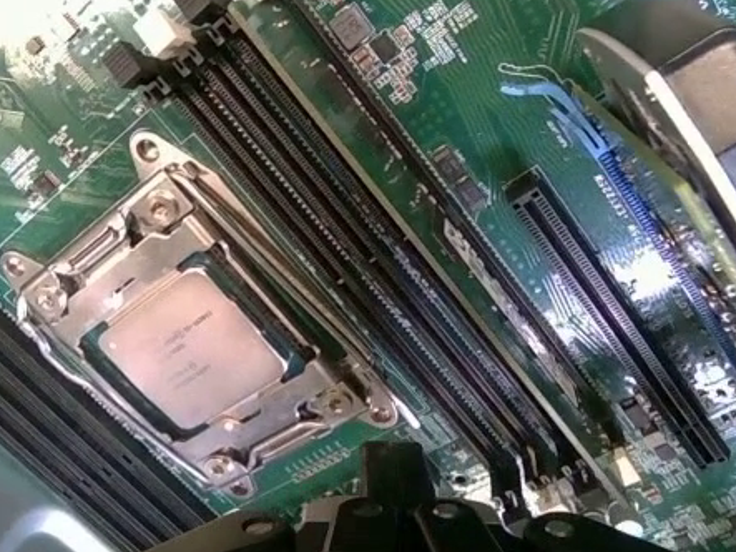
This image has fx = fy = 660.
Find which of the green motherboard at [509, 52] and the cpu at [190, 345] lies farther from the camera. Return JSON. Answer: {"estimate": "cpu"}
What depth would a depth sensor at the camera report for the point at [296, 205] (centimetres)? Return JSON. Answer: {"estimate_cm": 15.7}
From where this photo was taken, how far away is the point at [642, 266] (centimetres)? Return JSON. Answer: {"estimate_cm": 15.8}
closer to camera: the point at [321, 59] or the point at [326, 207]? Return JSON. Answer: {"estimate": "point at [321, 59]"}
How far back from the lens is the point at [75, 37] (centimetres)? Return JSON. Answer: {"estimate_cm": 14.7}
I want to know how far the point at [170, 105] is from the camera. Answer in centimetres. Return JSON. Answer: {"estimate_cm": 15.3}
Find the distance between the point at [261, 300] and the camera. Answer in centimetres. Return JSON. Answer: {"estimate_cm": 16.7}
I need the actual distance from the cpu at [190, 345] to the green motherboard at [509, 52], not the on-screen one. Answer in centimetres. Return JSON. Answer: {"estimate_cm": 10.8}
